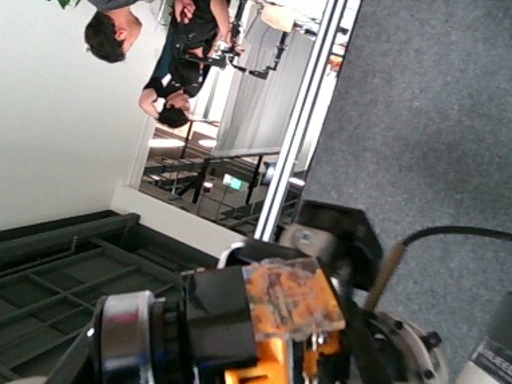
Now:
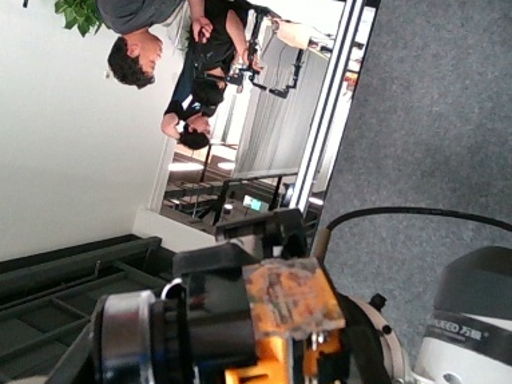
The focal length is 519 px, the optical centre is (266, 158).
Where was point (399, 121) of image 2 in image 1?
[379, 114]
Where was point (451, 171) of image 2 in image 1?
[428, 167]
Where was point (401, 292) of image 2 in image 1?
hidden
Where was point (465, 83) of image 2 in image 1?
[446, 80]
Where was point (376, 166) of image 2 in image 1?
[354, 159]
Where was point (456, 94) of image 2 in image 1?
[437, 90]
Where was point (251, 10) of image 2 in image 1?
out of view
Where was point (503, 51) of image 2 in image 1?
[485, 49]
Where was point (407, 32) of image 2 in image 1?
[390, 26]
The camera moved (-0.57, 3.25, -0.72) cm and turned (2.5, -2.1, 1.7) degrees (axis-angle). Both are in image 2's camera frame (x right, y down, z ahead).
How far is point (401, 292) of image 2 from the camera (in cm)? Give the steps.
Same point in image 1: hidden, so can't triangulate
Estimated depth: about 134.3 cm
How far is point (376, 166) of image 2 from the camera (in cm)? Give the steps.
Same point in image 1: (354, 159)
Lens distortion: small
Without the rotation = (354, 159) rotated by (-2.5, 2.1, -1.7) degrees = (374, 179)
Shift in y = 179 - 166 = 13 px
Pixels from centre = 179 - 158 = 21 px
Depth = (focal length * move down - pixels from centre * move ahead) / shift = (519 * 3.25 - 21 * (-0.72)) / 13 = (1686.75 - (-15.12)) / 13 = 1701.87 / 13 = 130.9 cm
